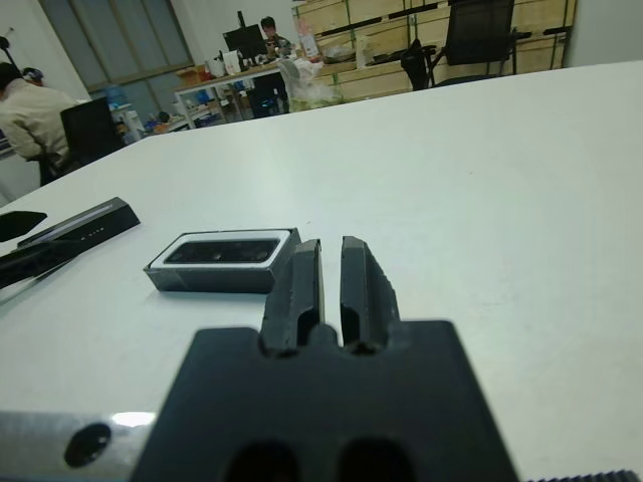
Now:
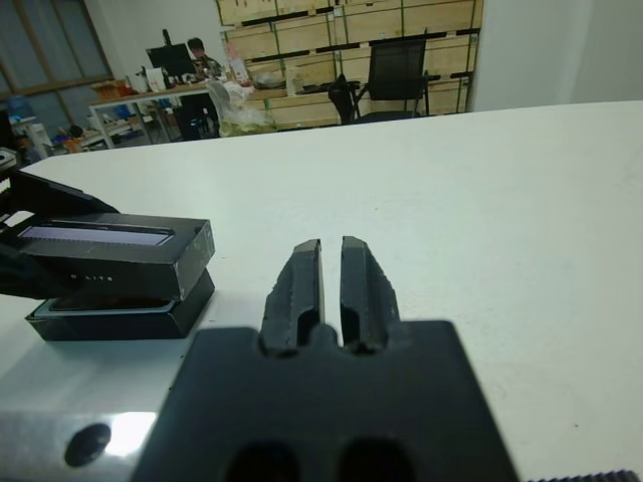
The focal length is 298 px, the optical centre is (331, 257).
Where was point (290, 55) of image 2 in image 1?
[361, 24]
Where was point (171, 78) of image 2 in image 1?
[245, 61]
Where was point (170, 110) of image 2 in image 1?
[244, 93]
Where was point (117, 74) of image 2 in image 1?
[197, 60]
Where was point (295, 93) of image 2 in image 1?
[365, 65]
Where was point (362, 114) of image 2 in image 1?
[437, 82]
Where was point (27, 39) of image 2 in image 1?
[118, 30]
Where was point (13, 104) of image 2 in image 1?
[110, 93]
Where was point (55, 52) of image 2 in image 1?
[143, 42]
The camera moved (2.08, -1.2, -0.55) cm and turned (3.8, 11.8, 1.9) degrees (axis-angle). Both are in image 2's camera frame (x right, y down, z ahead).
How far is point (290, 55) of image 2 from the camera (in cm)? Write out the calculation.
Same point in image 1: (361, 24)
Lens distortion: small
Without the rotation = (361, 24) rotated by (-3.8, -11.8, -1.9) degrees = (292, 54)
Disparity in x = 292 − 290 = 2 px, too small to triangulate
Depth by eye ≈ 246.3 cm
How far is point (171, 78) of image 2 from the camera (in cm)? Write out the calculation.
Same point in image 1: (245, 61)
Lens distortion: small
Without the rotation = (245, 61) rotated by (-3.8, -11.8, -1.9) degrees = (172, 77)
Disparity in x = 172 − 171 = 1 px, too small to triangulate
Depth by eye ≈ 309.9 cm
